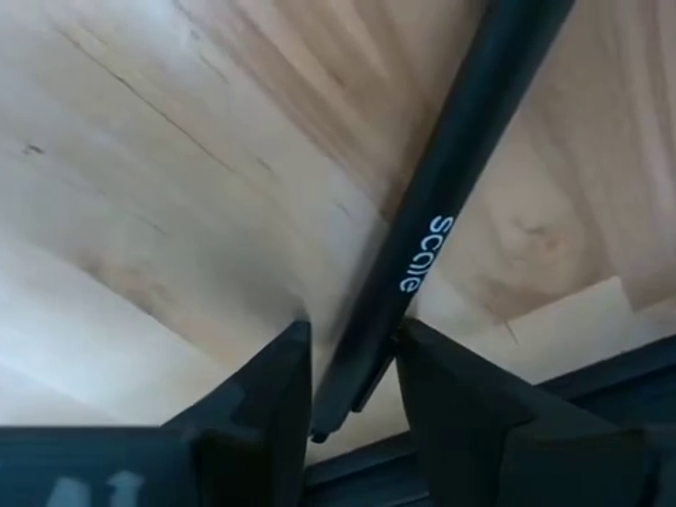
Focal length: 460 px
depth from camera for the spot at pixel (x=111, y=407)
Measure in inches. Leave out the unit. 4.4
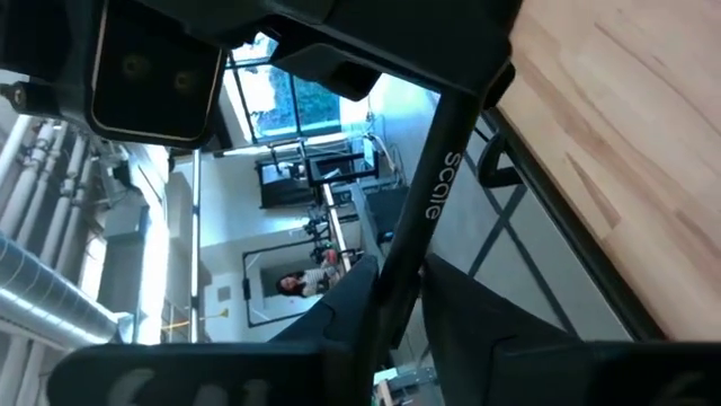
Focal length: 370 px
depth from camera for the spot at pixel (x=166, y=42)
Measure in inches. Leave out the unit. 4.8
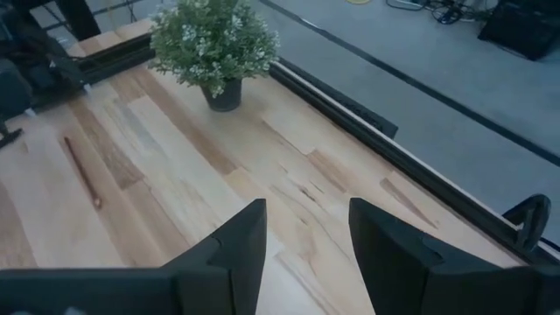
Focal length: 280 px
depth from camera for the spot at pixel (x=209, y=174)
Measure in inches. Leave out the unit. 18.1
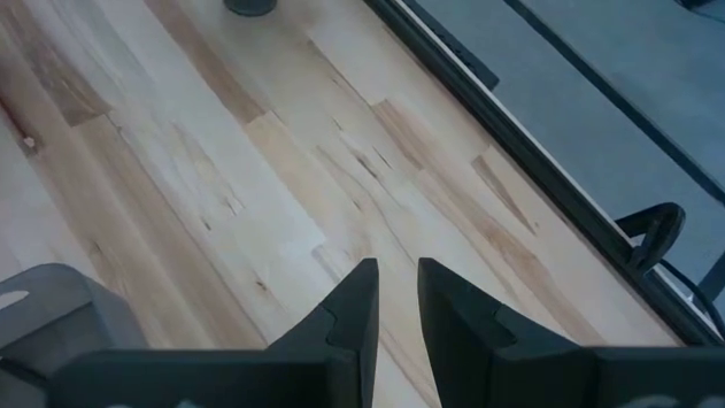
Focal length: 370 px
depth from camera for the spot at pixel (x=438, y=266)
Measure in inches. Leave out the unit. 3.9
